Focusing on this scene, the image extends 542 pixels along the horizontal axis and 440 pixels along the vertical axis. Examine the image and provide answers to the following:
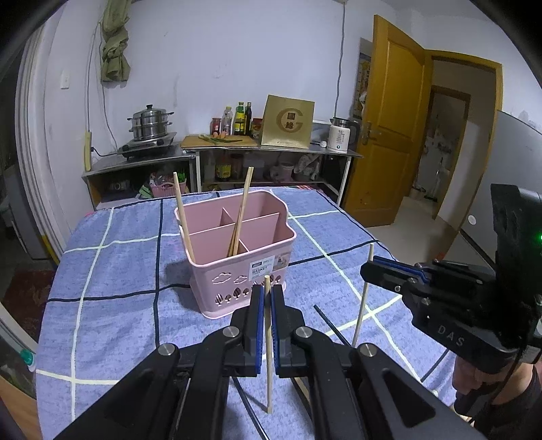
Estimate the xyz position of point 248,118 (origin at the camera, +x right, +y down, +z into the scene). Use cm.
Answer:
(-15.1, -86.6, 134.5)

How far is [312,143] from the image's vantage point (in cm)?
137.0

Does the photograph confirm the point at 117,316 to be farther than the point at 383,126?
No

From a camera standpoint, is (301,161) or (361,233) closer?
(361,233)

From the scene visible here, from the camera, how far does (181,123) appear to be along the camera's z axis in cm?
127.0

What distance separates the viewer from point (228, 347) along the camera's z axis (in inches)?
2.87

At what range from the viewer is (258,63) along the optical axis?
1.134 metres

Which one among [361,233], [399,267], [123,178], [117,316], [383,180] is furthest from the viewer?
[383,180]

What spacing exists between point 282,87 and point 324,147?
23.21 inches

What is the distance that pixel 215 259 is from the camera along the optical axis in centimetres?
28.1

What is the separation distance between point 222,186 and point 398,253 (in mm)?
1612

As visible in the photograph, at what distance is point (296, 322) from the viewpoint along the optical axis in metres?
0.088

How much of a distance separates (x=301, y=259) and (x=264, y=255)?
0.522 ft

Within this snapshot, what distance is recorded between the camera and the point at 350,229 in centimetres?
50.4

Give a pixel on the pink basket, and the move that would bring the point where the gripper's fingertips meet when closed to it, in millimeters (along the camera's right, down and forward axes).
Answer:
(237, 270), offset (-39, 8, 125)

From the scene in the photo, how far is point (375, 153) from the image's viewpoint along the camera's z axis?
4.588 ft

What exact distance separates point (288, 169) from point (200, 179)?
0.718m

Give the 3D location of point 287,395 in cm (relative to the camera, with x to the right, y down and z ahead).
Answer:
(2.3, 19.4, 20.0)
